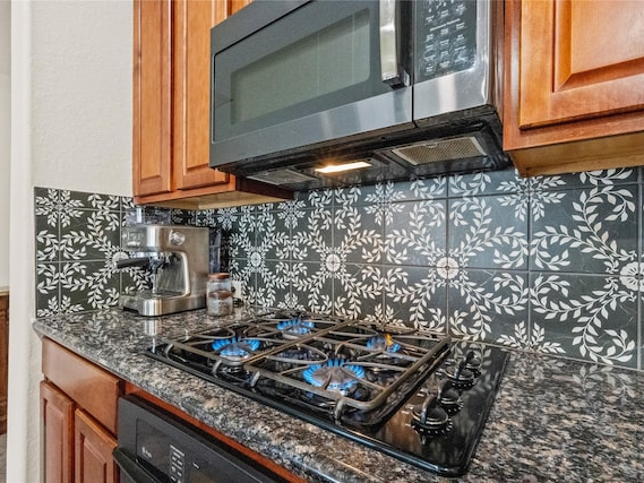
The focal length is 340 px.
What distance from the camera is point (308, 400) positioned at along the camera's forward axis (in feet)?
1.84

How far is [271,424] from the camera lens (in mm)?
511

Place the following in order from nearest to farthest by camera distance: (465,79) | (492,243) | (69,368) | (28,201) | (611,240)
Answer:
(465,79) < (611,240) < (492,243) < (69,368) < (28,201)

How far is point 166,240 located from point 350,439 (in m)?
1.02

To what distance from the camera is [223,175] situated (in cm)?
105

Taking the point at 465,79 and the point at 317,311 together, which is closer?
the point at 465,79

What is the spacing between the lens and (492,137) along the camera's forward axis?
2.16 feet

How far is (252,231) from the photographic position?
4.61 feet

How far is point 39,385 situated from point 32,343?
5.8 inches

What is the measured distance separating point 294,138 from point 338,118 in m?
0.12

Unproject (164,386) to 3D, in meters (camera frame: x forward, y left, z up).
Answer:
(0.66, 0.29, -0.27)

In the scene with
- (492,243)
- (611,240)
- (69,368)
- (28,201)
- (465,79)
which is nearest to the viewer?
(465,79)

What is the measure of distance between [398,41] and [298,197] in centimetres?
72

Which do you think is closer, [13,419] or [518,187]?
[518,187]

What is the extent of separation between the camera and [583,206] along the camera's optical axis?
2.44 feet

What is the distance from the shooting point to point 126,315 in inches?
50.4

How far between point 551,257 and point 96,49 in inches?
68.0

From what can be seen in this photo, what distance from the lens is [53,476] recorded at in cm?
111

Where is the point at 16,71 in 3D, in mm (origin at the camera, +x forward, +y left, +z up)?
(1250, 1063, 592)

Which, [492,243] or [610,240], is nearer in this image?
[610,240]

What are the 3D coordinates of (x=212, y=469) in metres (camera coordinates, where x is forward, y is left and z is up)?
(0.56, 0.18, -0.37)

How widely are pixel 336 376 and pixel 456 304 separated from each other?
1.49 feet

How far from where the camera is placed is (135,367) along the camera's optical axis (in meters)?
0.75
